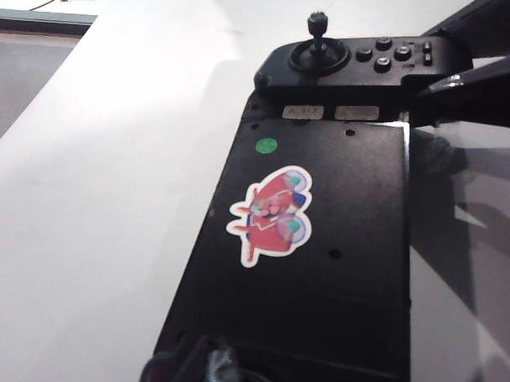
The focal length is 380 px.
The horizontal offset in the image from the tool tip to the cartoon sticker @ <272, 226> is 2 centimetres to the right.
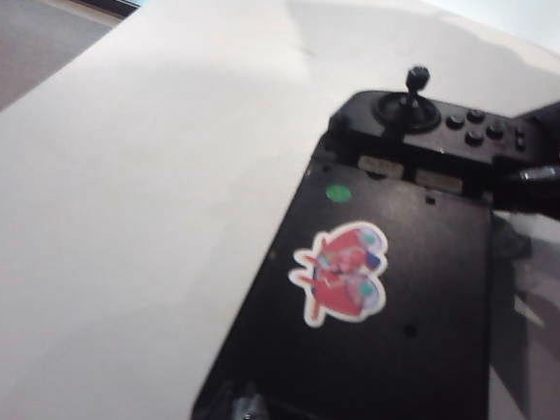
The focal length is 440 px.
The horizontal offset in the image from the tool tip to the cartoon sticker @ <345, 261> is 3 centimetres to the right.
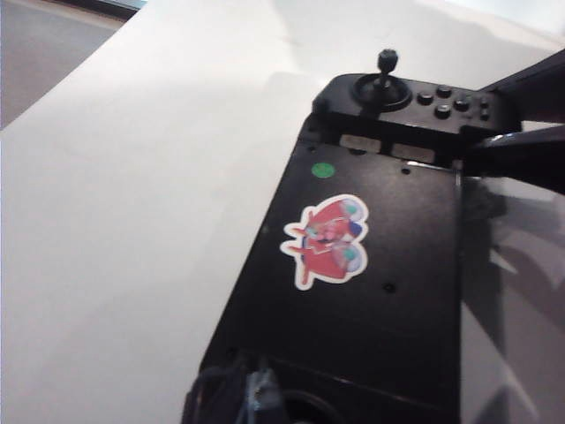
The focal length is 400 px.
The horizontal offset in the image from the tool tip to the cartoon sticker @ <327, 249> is 2 centimetres to the right.
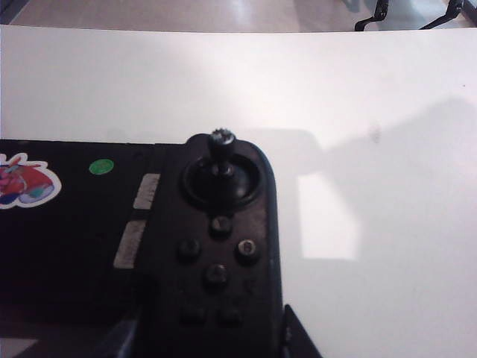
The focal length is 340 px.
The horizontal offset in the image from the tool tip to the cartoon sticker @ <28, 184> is 8 centimetres to the left.
